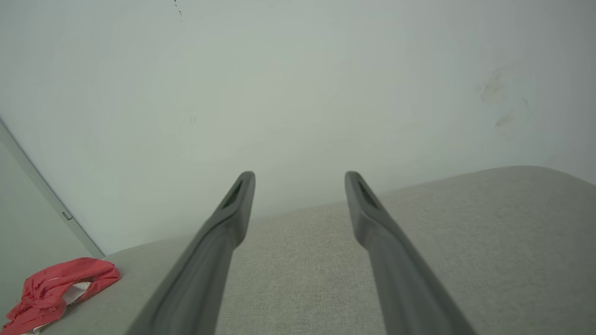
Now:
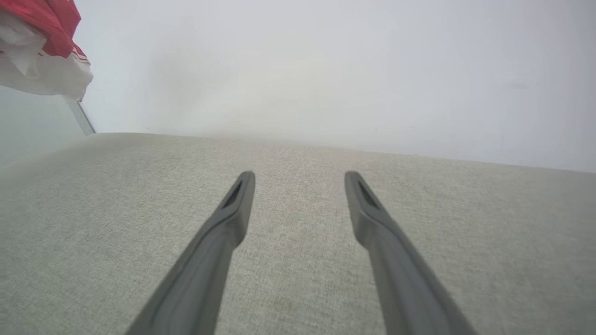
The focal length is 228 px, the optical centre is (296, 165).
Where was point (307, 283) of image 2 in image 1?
[292, 310]
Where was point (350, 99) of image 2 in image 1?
[306, 168]
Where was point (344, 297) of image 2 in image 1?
[314, 310]
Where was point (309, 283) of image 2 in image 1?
[294, 309]
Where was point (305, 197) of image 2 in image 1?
[284, 257]
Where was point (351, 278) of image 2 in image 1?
[317, 298]
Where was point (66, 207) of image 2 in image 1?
[120, 318]
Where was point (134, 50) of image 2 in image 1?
[131, 178]
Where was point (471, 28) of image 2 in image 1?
[365, 102]
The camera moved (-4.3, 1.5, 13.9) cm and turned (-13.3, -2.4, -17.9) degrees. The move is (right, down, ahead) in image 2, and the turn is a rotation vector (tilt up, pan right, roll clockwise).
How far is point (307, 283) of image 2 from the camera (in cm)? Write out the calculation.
Match in image 1: (292, 310)
Lens distortion: small
With the camera's turn undone = (292, 310) rotated by (13.3, 2.4, 17.9) degrees = (269, 239)
Disparity in y = 239 − 283 = -44 px
Pixels from centre = 239 − 165 = 74 px
Depth = (focal length × move down − pixels from centre × move ahead) ÷ disparity = (228 × 1.5 − 74 × 13.9) ÷ (-44) = (342 − 1028.6) ÷ (-44) = -686.6 ÷ (-44) = 15.6 cm
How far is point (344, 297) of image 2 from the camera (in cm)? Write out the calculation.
Match in image 1: (314, 310)
Lens distortion: small
With the camera's turn undone = (314, 310) rotated by (13.3, 2.4, 17.9) degrees = (288, 245)
Disparity in x = 288 − 344 = -56 px
Pixels from centre = 288 − 296 = -8 px
Depth = (focal length × move right − pixels from centre × move ahead) ÷ disparity = (228 × (-4.3) − (-8) × 13.9) ÷ (-56) = (-980.4 − (-111.2)) ÷ (-56) = -869.2 ÷ (-56) = 15.5 cm
